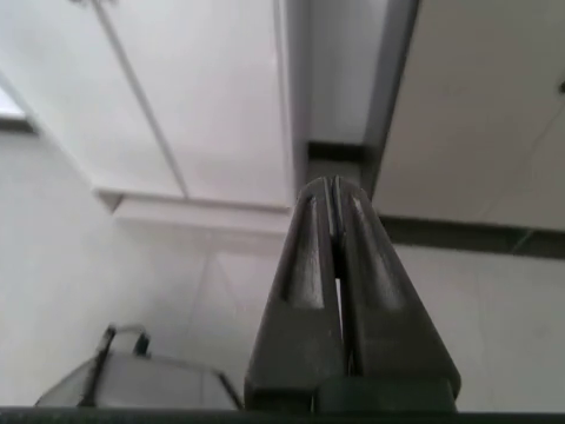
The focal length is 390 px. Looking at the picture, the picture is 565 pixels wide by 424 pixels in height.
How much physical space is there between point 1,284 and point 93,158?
41.7 centimetres

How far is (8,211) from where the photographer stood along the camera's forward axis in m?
1.162

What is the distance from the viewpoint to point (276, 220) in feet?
3.670

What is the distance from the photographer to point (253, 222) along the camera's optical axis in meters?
1.122

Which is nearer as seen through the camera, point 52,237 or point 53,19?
point 53,19

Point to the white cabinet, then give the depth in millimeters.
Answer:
[199, 106], 841 millimeters

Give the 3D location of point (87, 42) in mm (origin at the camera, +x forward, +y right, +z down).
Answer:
(714, -347, -302)

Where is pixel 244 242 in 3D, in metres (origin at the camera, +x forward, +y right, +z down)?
(1.101, -0.105, 0.083)

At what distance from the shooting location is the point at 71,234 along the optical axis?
1130mm

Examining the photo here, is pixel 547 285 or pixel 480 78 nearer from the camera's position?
pixel 480 78

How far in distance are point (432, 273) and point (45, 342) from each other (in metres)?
1.024

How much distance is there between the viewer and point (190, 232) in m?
1.122

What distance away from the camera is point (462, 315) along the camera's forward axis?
0.990 meters

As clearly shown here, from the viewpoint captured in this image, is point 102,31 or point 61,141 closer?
point 102,31

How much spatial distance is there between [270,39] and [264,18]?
0.129 feet

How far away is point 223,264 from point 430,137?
0.624 metres

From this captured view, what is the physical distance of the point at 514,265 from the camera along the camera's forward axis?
1.036 m

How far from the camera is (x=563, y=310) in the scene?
38.75 inches
